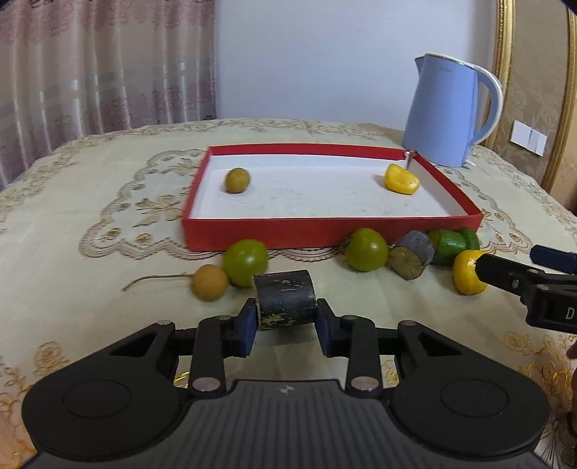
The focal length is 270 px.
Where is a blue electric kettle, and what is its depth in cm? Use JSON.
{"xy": [439, 129], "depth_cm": 44.6}
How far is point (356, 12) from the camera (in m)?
0.838
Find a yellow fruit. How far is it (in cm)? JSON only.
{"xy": [397, 179], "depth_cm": 33.1}
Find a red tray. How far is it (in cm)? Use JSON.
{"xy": [309, 194], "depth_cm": 31.5}
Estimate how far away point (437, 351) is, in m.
0.076
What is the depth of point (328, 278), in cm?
21.4
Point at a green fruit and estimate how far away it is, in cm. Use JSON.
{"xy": [245, 259], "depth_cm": 18.8}
